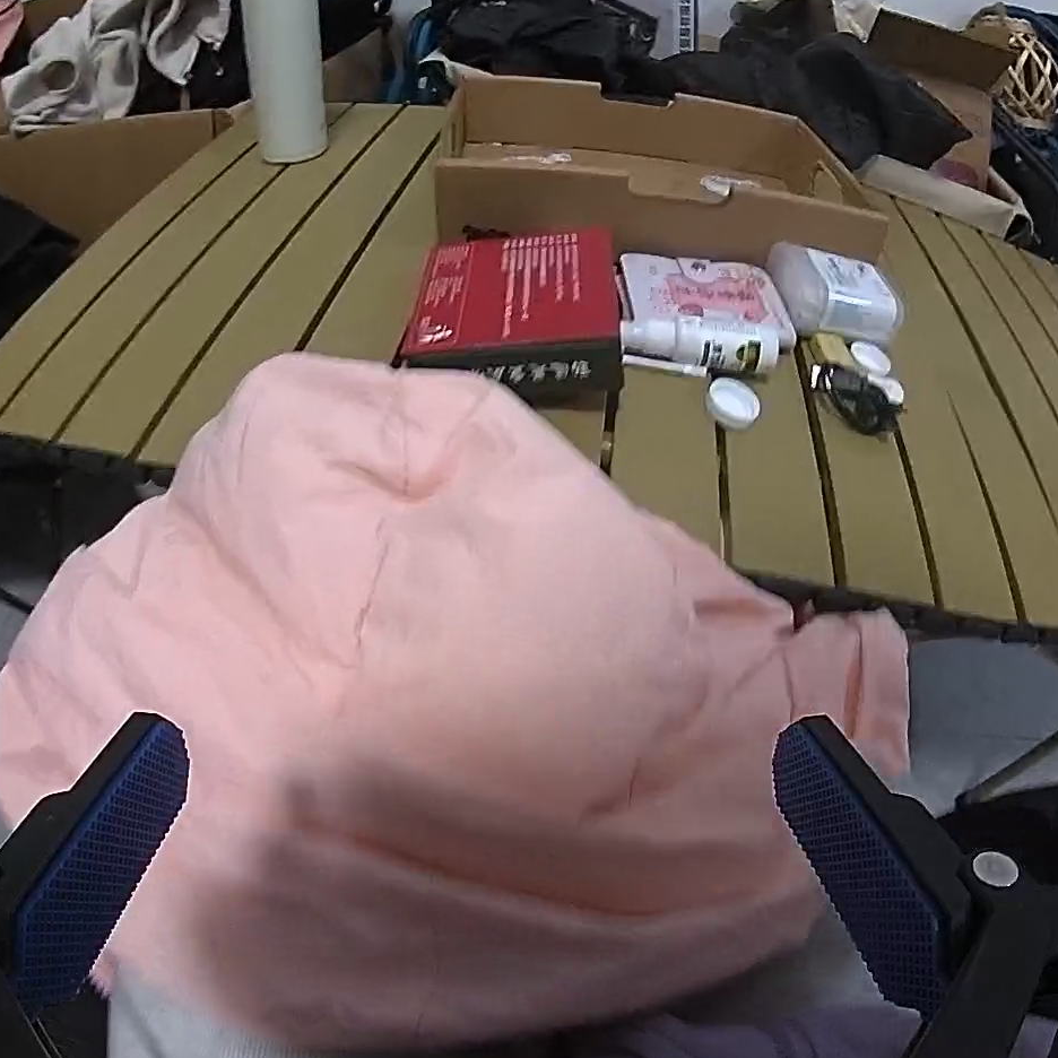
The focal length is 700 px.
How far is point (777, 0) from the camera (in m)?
0.713
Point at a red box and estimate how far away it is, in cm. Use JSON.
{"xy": [517, 311], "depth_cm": 32.8}
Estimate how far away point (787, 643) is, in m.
0.244
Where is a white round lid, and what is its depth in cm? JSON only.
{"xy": [737, 402], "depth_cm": 34.8}
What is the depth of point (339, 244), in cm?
44.9
